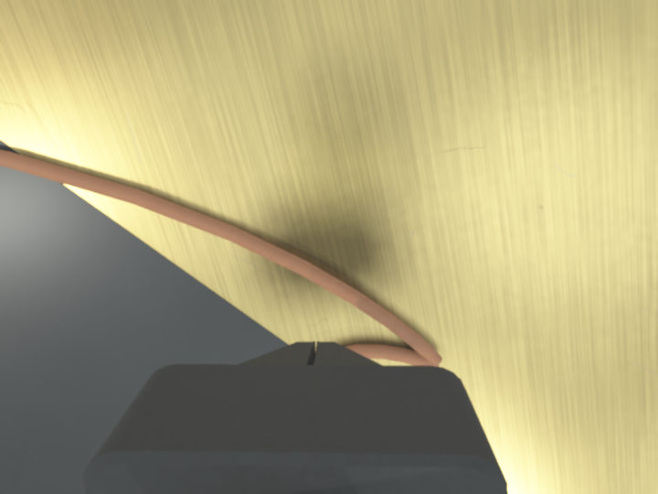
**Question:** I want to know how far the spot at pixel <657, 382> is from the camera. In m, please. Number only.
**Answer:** 0.216

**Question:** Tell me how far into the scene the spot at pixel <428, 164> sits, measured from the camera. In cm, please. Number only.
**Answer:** 18.6

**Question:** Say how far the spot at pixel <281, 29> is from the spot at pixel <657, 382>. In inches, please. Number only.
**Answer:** 9.6

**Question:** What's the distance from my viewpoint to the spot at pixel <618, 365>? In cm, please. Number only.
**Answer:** 21.3

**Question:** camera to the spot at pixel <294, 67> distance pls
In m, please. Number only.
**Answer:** 0.176

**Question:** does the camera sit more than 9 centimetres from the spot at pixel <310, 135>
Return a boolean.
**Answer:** True

